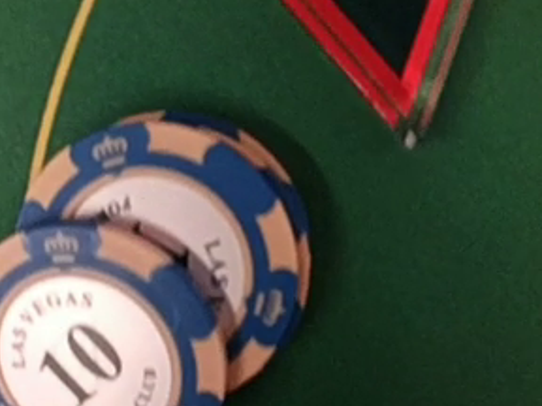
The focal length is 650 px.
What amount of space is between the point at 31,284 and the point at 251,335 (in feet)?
0.099

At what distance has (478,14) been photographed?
8.8cm

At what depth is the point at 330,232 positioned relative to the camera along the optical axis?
93 mm

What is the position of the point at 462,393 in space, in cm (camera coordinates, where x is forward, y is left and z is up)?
(9.6, -3.0, -3.0)

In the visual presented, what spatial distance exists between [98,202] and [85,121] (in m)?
0.015

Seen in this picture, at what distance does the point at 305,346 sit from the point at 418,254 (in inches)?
0.86

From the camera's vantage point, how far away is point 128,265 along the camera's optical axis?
81 mm

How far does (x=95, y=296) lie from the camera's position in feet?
0.268

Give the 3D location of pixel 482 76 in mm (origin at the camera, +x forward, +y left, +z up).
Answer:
(89, -30, 19)

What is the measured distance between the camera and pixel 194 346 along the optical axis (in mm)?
82

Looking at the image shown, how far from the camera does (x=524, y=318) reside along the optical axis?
0.094 meters

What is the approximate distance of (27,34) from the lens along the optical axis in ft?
0.298

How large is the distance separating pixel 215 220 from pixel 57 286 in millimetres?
23

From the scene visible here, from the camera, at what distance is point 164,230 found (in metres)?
0.084

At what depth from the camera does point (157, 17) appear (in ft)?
0.295

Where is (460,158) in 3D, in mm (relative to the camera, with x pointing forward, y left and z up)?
(91, -27, 7)

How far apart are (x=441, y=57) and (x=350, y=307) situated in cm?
3.8
